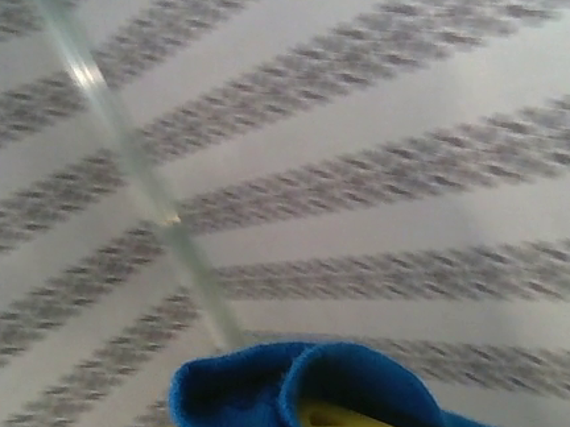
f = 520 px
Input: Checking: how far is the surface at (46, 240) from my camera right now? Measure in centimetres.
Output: 76.1
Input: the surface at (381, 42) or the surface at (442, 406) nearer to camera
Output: surface at (381, 42)
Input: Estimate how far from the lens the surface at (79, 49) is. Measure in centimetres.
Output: 80.9
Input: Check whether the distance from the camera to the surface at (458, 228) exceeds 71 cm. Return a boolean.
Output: false
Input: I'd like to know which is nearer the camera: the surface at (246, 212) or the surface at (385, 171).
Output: surface at (385, 171)
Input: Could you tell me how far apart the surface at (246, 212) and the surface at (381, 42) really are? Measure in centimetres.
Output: 34.6
